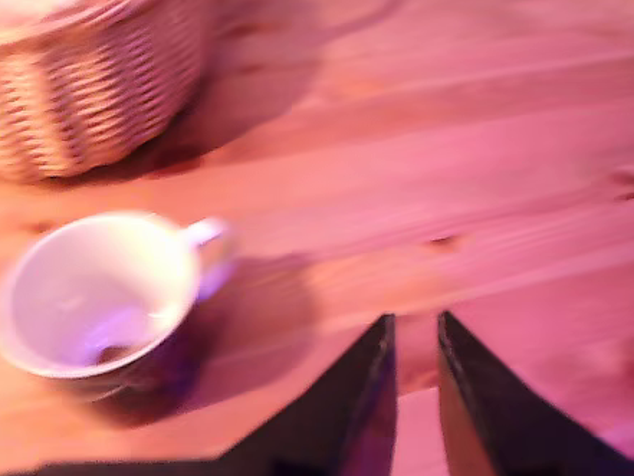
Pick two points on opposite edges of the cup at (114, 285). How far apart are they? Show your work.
Real size ≈ 8.7 cm
Opposite edges: (75, 396), (140, 213)
Size in the image = √((140 - 75)² + (396 - 213)²) = 194 px
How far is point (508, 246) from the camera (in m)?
0.419
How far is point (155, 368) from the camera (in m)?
0.295
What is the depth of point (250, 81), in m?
0.511
